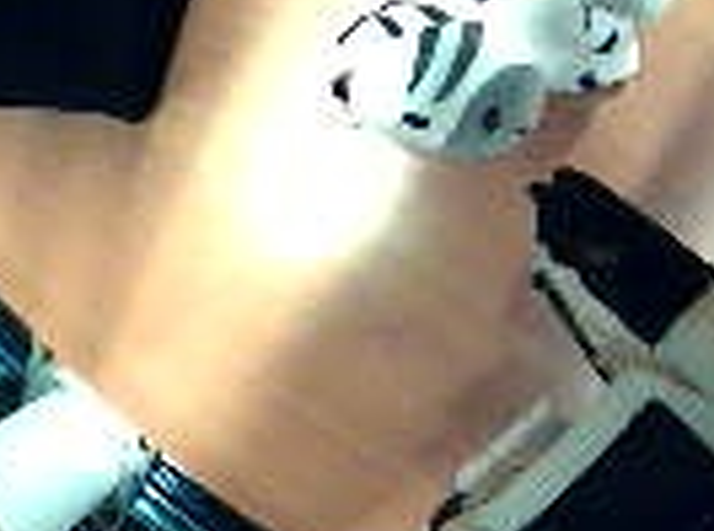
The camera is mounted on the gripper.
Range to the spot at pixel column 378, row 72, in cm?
11.6
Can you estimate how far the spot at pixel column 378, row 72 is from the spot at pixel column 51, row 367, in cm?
32.1
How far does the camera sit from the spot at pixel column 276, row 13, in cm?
16.0
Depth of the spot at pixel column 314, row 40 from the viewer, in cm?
16.1
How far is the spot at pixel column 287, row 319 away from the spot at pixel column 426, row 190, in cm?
8.7
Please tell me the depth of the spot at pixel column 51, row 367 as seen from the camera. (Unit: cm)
26.1
